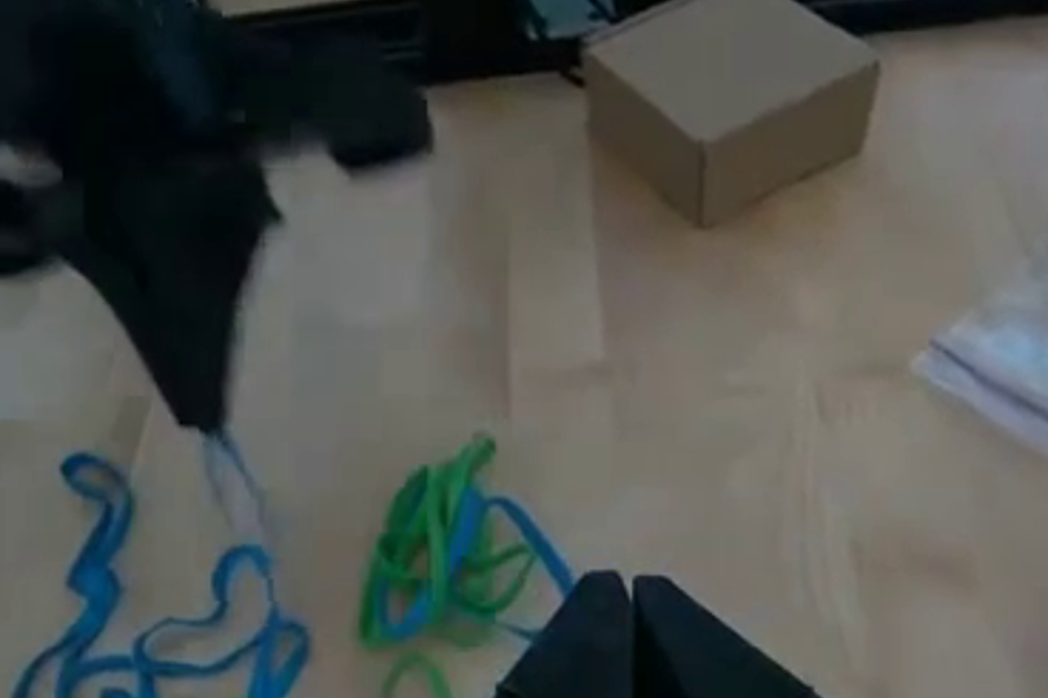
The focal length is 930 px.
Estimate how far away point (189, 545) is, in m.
0.389
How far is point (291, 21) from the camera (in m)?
0.582
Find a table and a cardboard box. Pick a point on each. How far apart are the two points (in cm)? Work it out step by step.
Table: at (223, 625), depth ≈ 36.4 cm
Cardboard box: at (730, 84), depth ≈ 43.6 cm
Gap across the image ≈ 32.4 cm
Depth gap = 43.6 − 36.4 = 7.2 cm
Total distance = √(gap across the image² + depth gap²) = √(32.4² + 7.2²) = 33.2 cm
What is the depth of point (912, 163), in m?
0.465
